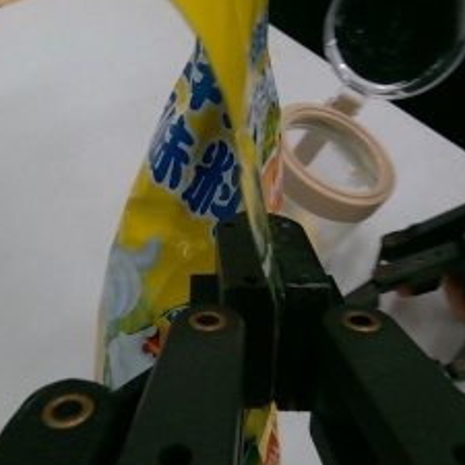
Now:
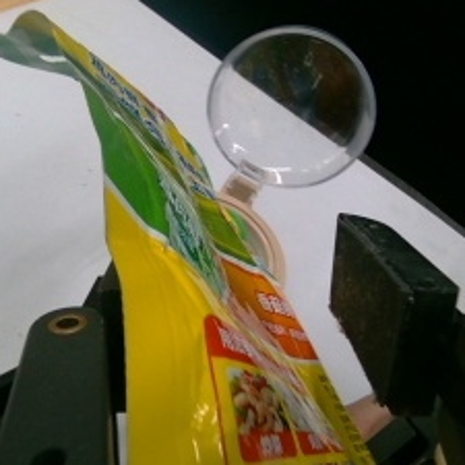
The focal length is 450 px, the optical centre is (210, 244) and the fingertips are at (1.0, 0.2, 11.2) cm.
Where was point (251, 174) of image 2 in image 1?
[357, 89]
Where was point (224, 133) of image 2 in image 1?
[331, 50]
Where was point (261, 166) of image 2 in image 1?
[366, 83]
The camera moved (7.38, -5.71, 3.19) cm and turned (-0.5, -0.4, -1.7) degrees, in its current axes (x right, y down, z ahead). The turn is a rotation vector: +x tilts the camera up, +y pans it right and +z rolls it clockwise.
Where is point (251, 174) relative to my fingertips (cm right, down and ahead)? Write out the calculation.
Same point in image 1: (357, 89)
Lens distortion: small
Corrected for the turn = (357, 89) rotated by (0.5, 0.4, 1.7) degrees = (366, 89)
Parallax in x = 366 − 251 = 115 px
Pixels from centre = 366 − 210 = 156 px
Depth = (focal length × move right − pixels from centre × move ahead) ÷ parallax = (450 × 7.38 − 156 × 3.19) ÷ 115 = (3321 − 497.64) ÷ 115 = 2823.36 ÷ 115 = 24.6 cm
Right of the camera = (x − centre x) × depth ÷ focal length = (251 − 210) × 24.6 ÷ 450 = 2.2 cm
Down from the camera = (y − centre y) × depth ÷ focal length = (174 − 244) × 24.6 ÷ 450 = -3.8 cm
From the fingertips = (right, down, depth) − fingertips = (2.2, -3.8, 24.6) − (1.0, 0.2, 11.2) = (1.2, -4.0, 13.4) cm
Between the fingers? no
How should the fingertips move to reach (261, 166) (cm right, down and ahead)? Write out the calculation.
Same point in image 1: (366, 83)
Lens distortion: small
Corrected for the turn = (366, 83) rotated by (0.5, 0.4, 1.7) degrees = (375, 83)
Parallax in x = 375 − 261 = 114 px
Pixels from centre = 375 − 210 = 165 px
Depth = (focal length × move right − pixels from centre × move ahead) ÷ parallax = (450 × 7.38 − 165 × 3.19) ÷ 114 = (3321 − 526.35) ÷ 114 = 2794.65 ÷ 114 = 24.5 cm
Right of the camera = (x − centre x) × depth ÷ focal length = (261 − 210) × 24.5 ÷ 450 = 2.8 cm
Down from the camera = (y − centre y) × depth ÷ focal length = (166 − 244) × 24.5 ÷ 450 = -4.2 cm
From the fingertips = (right, down, depth) − fingertips = (2.8, -4.2, 24.5) − (1.0, 0.2, 11.2) = (1.8, -4.4, 13.3) cm
Between the fingers? no
